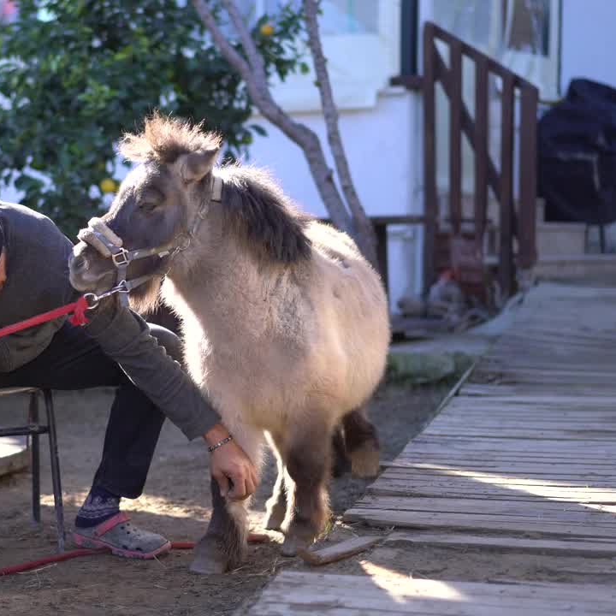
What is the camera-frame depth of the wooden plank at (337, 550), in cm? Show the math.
Edge pixels: (303, 561), (385, 537)
Physical span parallel to the image plane: about 23.4 cm
Apparent span = sqrt((385 - 303)^2 + (561 - 537)^2) = 85 px
Focal length: about 1050 px
Depth = focal length * physical span / apparent span = 1050 * 23.4 / 85 = 289.1 cm
